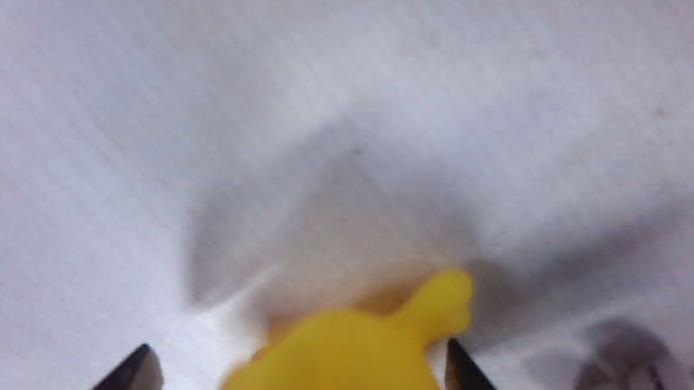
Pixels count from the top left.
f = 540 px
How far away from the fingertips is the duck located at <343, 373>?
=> 1.3 cm
